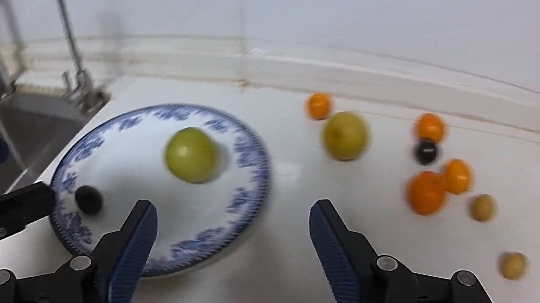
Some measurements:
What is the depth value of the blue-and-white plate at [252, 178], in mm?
It's 262 mm away.
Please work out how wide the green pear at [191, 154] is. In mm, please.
Close to 50 mm.
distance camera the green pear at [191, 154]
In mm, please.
Estimated at 252 mm.
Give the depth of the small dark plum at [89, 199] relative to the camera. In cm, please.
23.5 cm from the camera.
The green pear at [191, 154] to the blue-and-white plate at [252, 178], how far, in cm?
About 5.9 cm, straight-line.
